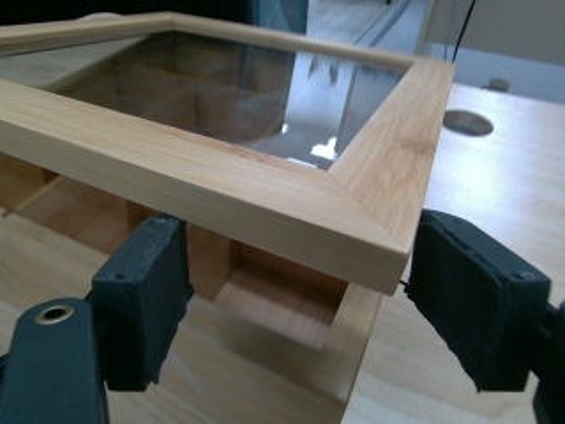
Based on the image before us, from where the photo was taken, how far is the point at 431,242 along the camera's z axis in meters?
0.085

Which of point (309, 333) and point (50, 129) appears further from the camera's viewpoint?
point (309, 333)

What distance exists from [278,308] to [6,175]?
16.8cm

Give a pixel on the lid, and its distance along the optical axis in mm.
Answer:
(188, 177), 82 mm

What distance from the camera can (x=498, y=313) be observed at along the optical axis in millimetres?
67

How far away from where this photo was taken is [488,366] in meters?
0.070

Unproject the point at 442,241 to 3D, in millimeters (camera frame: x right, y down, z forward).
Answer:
(34, 6, 82)

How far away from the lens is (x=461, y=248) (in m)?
0.077

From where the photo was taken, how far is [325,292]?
0.219 meters

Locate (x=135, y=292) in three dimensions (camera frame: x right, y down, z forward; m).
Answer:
(-0.025, 0.014, 0.064)

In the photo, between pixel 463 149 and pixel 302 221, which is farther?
pixel 463 149

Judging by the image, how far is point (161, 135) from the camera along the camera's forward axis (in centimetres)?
9.8

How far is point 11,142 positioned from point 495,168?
323 millimetres

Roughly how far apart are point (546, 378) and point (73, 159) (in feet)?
0.351

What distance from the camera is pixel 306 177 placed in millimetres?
88

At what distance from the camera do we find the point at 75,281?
0.455 ft

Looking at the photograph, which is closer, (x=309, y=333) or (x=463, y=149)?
(x=309, y=333)

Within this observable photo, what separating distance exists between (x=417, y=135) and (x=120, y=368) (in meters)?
0.107
